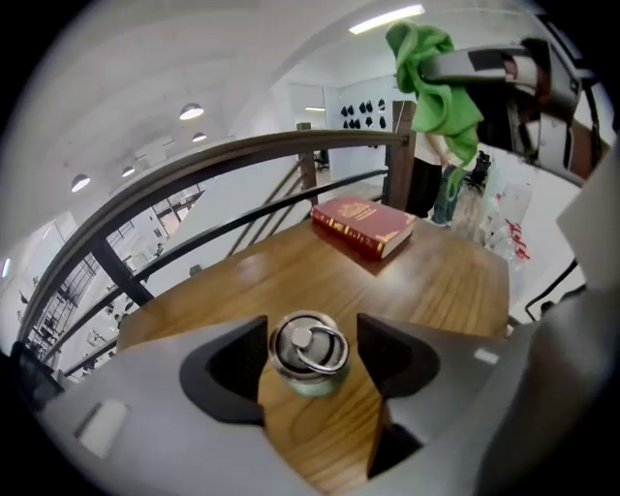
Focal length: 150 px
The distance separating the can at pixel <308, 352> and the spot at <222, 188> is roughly 194.5 centimeters.
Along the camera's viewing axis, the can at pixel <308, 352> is 7.0 centimeters out.
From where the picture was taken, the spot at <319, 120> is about 277.0 centimeters away.
